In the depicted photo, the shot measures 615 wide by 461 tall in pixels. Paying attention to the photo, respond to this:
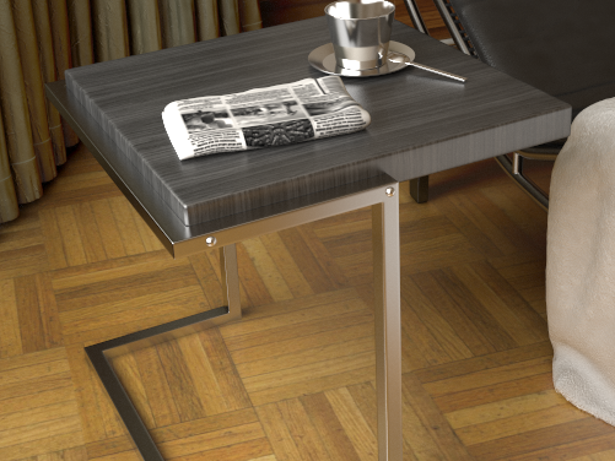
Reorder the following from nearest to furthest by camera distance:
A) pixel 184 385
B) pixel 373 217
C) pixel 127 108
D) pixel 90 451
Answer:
pixel 373 217, pixel 127 108, pixel 90 451, pixel 184 385

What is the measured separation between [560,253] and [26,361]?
0.88 m

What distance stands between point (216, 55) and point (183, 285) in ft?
1.86

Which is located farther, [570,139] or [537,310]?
[537,310]

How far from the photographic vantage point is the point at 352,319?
74.7 inches

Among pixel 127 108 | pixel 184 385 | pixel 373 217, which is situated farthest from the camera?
pixel 184 385

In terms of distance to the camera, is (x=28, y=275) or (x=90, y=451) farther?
(x=28, y=275)

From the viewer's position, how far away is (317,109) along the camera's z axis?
1.34 meters

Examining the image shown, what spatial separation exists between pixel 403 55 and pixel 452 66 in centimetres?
7

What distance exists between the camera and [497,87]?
55.9 inches

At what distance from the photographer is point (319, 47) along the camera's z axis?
1.56 m

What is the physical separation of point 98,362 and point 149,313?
0.18 metres

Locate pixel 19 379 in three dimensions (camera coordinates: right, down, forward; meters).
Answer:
(-0.47, 0.24, 1.78)

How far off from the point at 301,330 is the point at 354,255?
0.26m

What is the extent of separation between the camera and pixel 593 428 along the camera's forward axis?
1.64m

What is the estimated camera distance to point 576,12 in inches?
77.8

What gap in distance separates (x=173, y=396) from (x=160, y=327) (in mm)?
165

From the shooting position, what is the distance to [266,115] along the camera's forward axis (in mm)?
1326

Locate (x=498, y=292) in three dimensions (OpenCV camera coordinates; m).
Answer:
(0.33, 0.10, 1.96)

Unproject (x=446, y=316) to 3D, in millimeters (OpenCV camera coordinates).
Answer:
(233, 143, 1895)

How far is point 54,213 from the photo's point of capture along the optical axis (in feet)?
7.46

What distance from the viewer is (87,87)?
1489 mm

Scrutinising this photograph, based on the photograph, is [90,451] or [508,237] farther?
[508,237]
